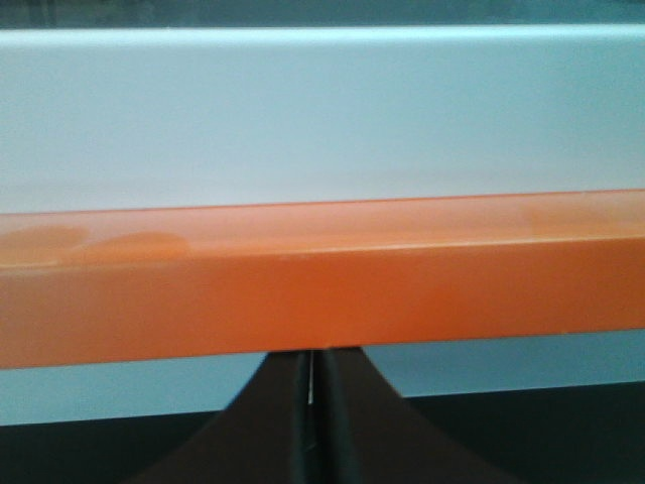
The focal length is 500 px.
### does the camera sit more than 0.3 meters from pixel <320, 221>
No.

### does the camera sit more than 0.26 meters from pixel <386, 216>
No.

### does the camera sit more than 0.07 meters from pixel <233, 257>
Yes.

